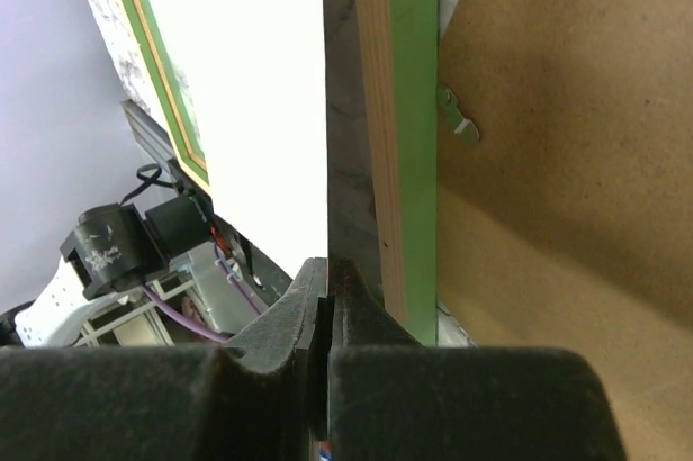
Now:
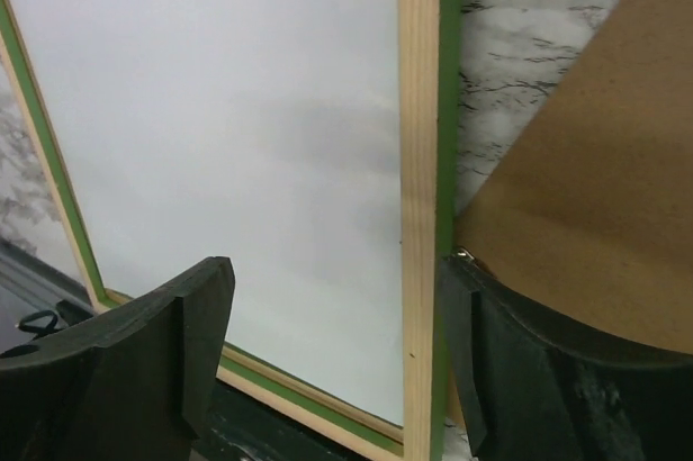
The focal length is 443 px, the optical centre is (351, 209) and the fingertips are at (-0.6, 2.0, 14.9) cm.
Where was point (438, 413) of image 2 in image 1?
[421, 293]
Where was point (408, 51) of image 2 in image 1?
out of view
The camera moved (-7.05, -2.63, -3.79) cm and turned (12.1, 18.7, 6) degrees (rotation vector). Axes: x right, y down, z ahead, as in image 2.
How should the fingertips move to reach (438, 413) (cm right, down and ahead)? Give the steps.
In image 1: (421, 293)
Lens distortion: small
Without the rotation = (421, 293) rotated by (-12.1, -18.7, -6) degrees = (289, 395)
Shift in x = 289 - 438 = -149 px
Pixels from centre = 289 - 351 = -62 px
Depth = (focal length * move right - pixels from centre * move ahead) / shift = (443 * (-7.05) - (-62) * (-3.79)) / (-149) = (-3123.15 - 234.98) / (-149) = -3358.13 / (-149) = 22.5 cm
Right of the camera = (x - centre x) * depth / focal length = (438 - 351) * 22.5 / 443 = 4.4 cm
Down from the camera = (y - centre y) * depth / focal length = (413 - 209) * 22.5 / 443 = 10.4 cm
From the fingertips = (right, down, depth) - fingertips = (4.4, 10.4, 22.5) - (-0.6, 2.0, 14.9) = (5.0, 8.4, 7.6) cm
Between the fingers? no
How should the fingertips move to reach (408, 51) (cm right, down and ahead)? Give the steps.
In image 1: out of view, so can't triangulate
Depth by eye ≈ 15.3 cm
Right of the camera = (x - centre x) * depth / focal length = (408 - 351) * 15.3 / 443 = 2.0 cm
Down from the camera = (y - centre y) * depth / focal length = (51 - 209) * 15.3 / 443 = -5.5 cm
From the fingertips = (right, down, depth) - fingertips = (2.0, -5.5, 15.3) - (-0.6, 2.0, 14.9) = (2.6, -7.5, 0.4) cm
Between the fingers? no
